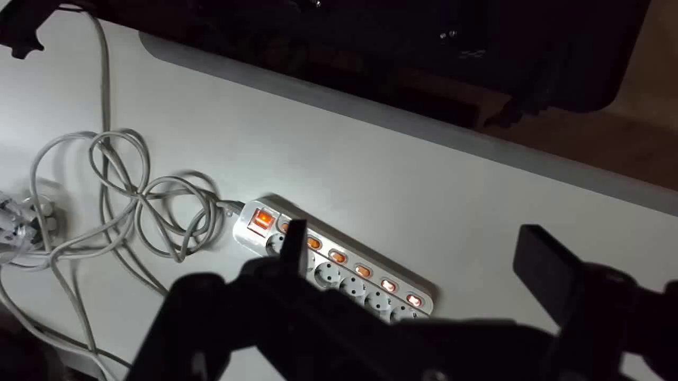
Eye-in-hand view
What distance separates pixel (514, 187) from the camera? Use centimetres. 56.4
What's the range from the camera to pixel (657, 221)? Use centimetres. 54.3
Give the depth of pixel (29, 309) relative to the camera. Use centimetres. 68.1
Quick one: depth of pixel (375, 269)? Use centimetres. 55.7
Checking: how far is pixel (467, 271) from my camera right now? Use centimetres. 58.0
Find the real distance, not the image one, between pixel (375, 269) and pixel (34, 270). Use centimetres. 58.0
Give me the range from the camera to pixel (38, 141). Use centimetres. 65.6
What's the camera depth reading for pixel (34, 270)? Use centimetres. 66.1
